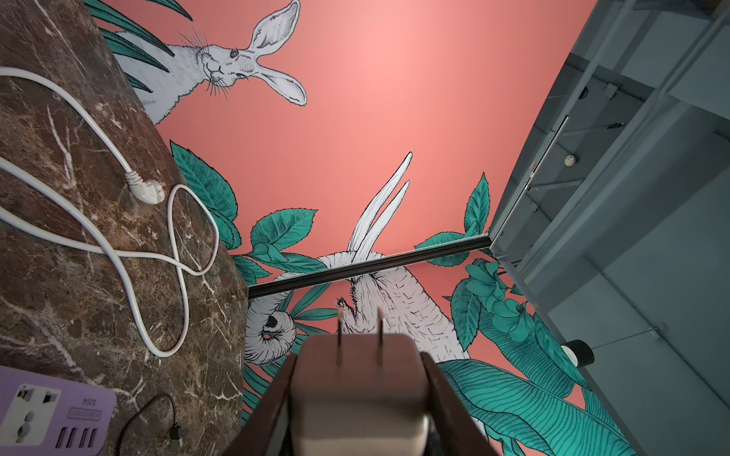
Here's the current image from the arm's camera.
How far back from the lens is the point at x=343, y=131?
Roughly 60.6 cm
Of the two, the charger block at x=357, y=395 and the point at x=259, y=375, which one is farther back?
The point at x=259, y=375
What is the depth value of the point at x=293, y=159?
Roughly 62.3 cm
